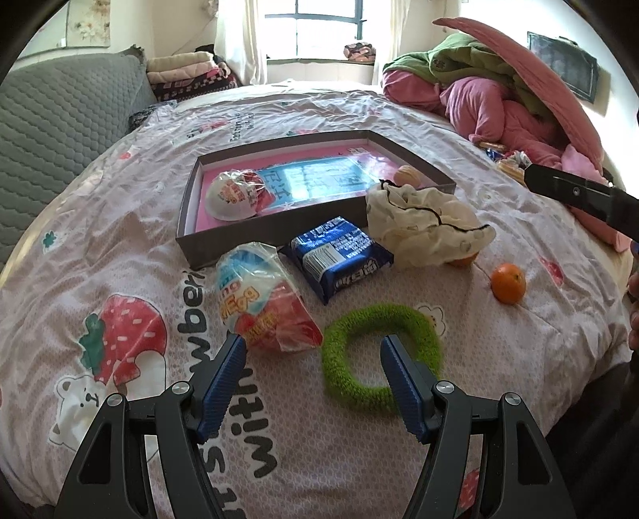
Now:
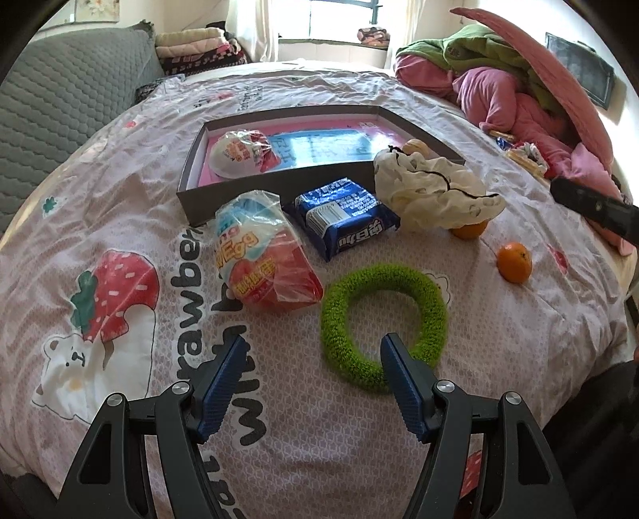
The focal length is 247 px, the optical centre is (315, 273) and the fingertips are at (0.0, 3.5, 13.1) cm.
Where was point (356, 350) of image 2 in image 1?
[355, 380]
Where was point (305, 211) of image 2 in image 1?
[301, 254]
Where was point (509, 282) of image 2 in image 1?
[503, 303]
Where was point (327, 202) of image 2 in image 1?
[322, 244]
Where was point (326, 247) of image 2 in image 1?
[323, 291]
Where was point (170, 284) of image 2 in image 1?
[177, 330]
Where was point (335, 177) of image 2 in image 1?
[328, 216]
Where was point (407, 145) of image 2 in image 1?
[399, 172]
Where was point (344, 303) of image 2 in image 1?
[343, 339]
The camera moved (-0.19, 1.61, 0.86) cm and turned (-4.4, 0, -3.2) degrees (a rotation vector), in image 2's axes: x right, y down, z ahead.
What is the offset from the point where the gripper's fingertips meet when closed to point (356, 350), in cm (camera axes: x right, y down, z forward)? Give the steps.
In image 1: (355, 380)
Lens distortion: too large to triangulate
Depth by eye: about 12.7 cm
Right of the camera: about 2.2 cm
Down from the camera: about 4.1 cm
Offset = (right, down, depth) - fingertips = (2.2, 4.1, 12.7) - (0.0, 3.5, 13.1) = (2.2, 0.6, -0.4) cm
Is that point where the fingertips would close? maybe
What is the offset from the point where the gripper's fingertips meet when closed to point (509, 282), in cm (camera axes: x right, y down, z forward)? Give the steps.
In image 1: (503, 303)
Lens distortion: too large to triangulate
Depth by eye: about 17.0 cm
Right of the camera: about 17.2 cm
Down from the camera: about 0.7 cm
Offset = (right, down, depth) - fingertips = (17.2, 0.7, 17.0) - (0.0, 3.5, 13.1) = (17.2, -2.8, 3.9) cm
Is that point where the fingertips would close? no
